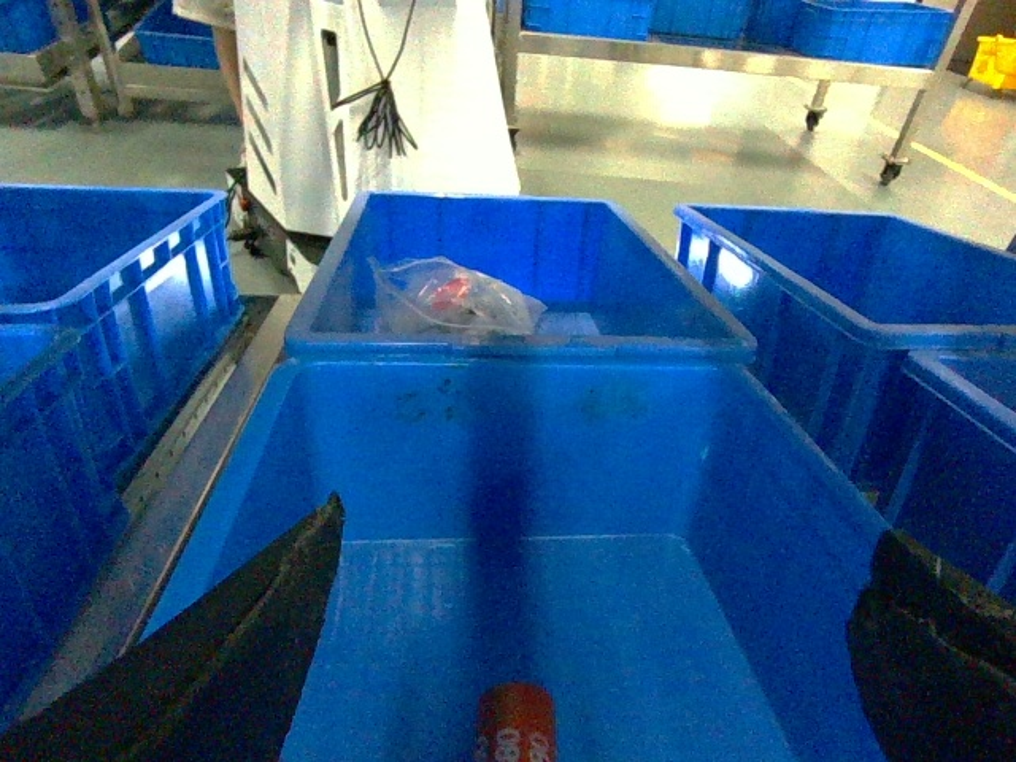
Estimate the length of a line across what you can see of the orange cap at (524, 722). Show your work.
True size ≈ 4.1 cm
Edges: (477, 722), (554, 722)
Size in pixels = 554 - 477 = 77 px
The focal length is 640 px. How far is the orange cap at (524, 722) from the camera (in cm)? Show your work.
Depth = focal length · true size / size in pixels = 640 · 4.1 / 77 = 34.1 cm
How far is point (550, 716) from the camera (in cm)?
33.5
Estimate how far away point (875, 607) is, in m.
0.093
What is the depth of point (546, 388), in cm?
44.4
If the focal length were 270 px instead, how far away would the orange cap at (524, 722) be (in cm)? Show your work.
Depth = focal length · true size / size in pixels = 270 · 4.1 / 77 = 14.4 cm
